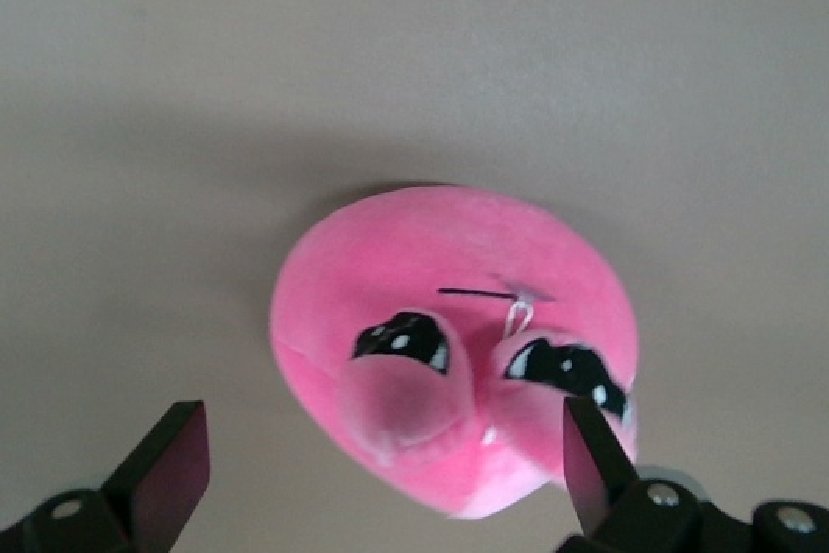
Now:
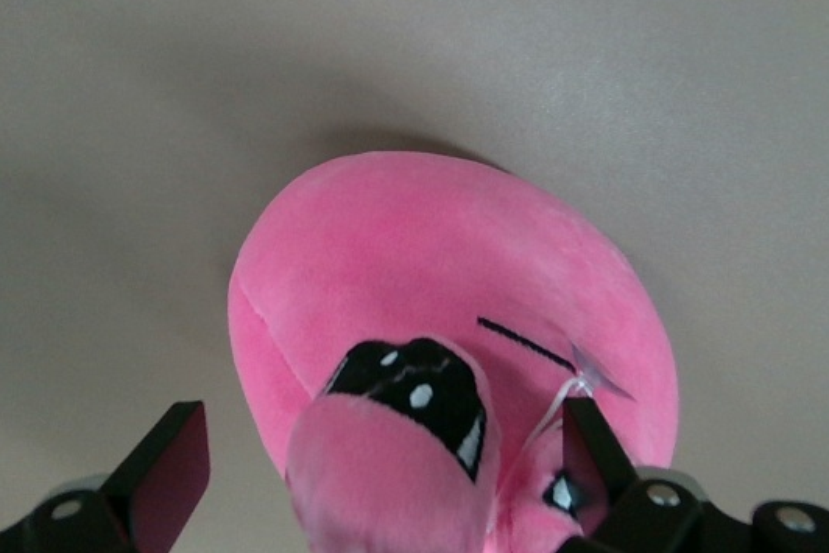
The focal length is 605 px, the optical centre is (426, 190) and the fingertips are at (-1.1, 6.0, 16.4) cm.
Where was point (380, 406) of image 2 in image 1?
[375, 355]
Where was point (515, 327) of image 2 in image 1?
[464, 286]
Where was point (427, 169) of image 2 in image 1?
[375, 206]
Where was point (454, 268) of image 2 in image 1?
[410, 264]
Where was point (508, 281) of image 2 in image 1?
[451, 258]
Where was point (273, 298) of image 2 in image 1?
[302, 335]
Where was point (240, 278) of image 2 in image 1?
[276, 333]
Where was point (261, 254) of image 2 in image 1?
[284, 311]
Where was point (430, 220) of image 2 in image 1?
[385, 239]
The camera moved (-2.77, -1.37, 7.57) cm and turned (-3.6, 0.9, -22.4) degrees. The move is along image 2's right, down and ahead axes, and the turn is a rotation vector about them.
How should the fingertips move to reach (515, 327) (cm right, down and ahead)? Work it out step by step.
Same point in image 1: (464, 286)
Lens distortion: small
Without the rotation = (464, 286) rotated by (3.6, -0.9, 22.4) degrees = (423, 254)
Disparity in x = 423 − 515 = -92 px
Pixels from centre = 423 − 426 = -3 px
Depth = (focal length × move right − pixels from centre × move ahead) / disparity = (605 × (-2.77) − (-3) × 7.57) / (-92) = (-1675.85 − (-22.71)) / (-92) = -1653.14 / (-92) = 18.0 cm
Right of the camera = (x − centre x) × depth / focal length = (515 − 426) × 18.0 / 605 = 2.6 cm
Down from the camera = (y − centre y) × depth / focal length = (327 − 190) × 18.0 / 605 = 4.1 cm
From the fingertips = (right, down, depth) − fingertips = (2.6, 4.1, 18.0) − (-1.1, 6.0, 16.4) = (3.7, -1.9, 1.6) cm
Would the fingertips close on that exact spot? no
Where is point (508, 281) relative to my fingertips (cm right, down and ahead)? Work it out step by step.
Same point in image 1: (451, 258)
Lens distortion: small
Without the rotation = (451, 258) rotated by (3.6, -0.9, 22.4) degrees = (421, 223)
Disparity in x = 421 − 508 = -87 px
Pixels from centre = 421 − 426 = -5 px
Depth = (focal length × move right − pixels from centre × move ahead) / disparity = (605 × (-2.77) − (-5) × 7.57) / (-87) = (-1675.85 − (-37.85)) / (-87) = -1638 / (-87) = 18.8 cm
Right of the camera = (x − centre x) × depth / focal length = (508 − 426) × 18.8 / 605 = 2.5 cm
Down from the camera = (y − centre y) × depth / focal length = (281 − 190) × 18.8 / 605 = 2.8 cm
From the fingertips = (right, down, depth) − fingertips = (2.5, 2.8, 18.8) − (-1.1, 6.0, 16.4) = (3.6, -3.2, 2.4) cm
Would the fingertips close on that exact spot? no
